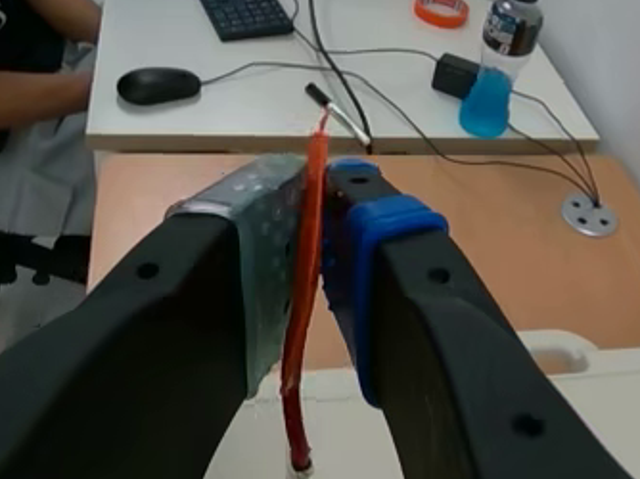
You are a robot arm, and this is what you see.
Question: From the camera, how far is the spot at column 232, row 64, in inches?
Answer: 41.1 inches

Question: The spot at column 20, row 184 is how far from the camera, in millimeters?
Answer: 1105 millimeters

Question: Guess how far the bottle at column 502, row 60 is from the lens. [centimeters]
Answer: 92.8 centimeters

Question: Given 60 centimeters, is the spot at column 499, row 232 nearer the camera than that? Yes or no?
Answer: no

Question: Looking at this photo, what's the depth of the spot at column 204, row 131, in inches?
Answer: 37.0 inches

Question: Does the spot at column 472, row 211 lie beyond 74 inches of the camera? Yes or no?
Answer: no

